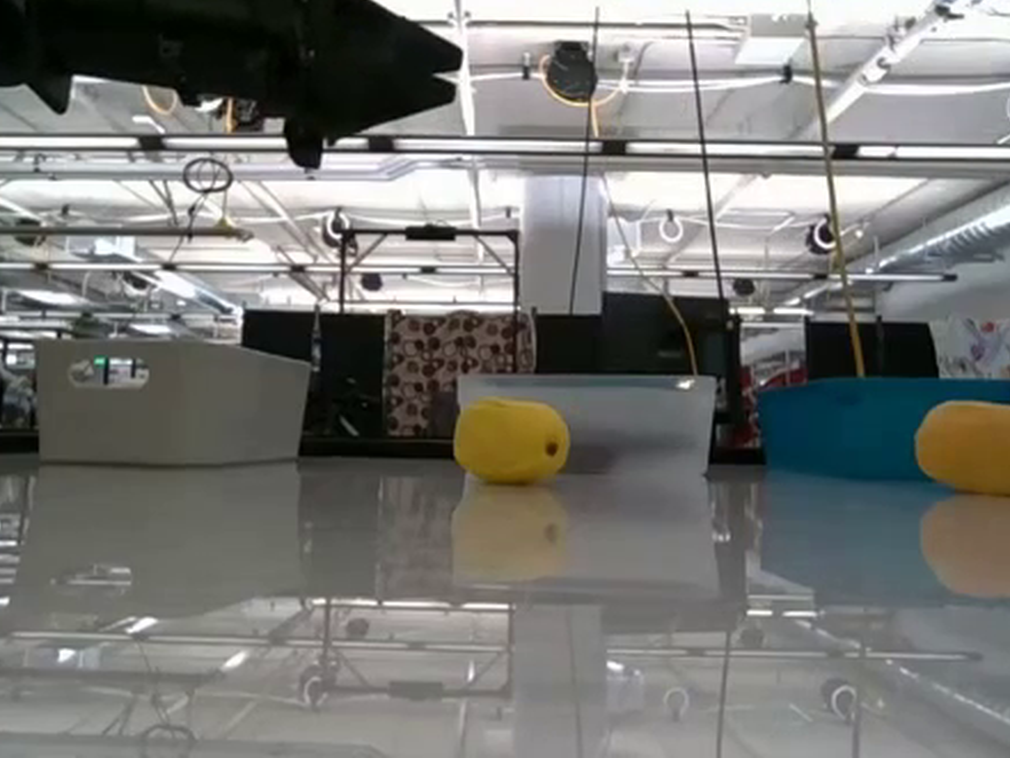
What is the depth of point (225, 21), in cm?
36.5
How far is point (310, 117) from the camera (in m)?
0.426
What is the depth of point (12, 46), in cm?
36.7
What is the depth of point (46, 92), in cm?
37.3
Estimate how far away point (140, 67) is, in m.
0.376
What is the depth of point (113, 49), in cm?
36.8
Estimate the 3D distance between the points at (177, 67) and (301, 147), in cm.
8.9
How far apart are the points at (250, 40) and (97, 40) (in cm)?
7.4
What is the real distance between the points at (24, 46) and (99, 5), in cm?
4.3
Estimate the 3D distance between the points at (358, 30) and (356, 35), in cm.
0.3
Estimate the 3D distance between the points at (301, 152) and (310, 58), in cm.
6.6
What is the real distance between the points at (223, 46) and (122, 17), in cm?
4.8
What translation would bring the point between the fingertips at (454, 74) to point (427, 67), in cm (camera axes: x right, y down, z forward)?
-1.3, 0.5, -2.4
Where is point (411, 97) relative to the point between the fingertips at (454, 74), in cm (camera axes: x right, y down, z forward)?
-2.5, 0.8, 1.4
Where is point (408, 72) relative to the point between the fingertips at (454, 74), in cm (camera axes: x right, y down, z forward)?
-2.2, 0.8, -2.6
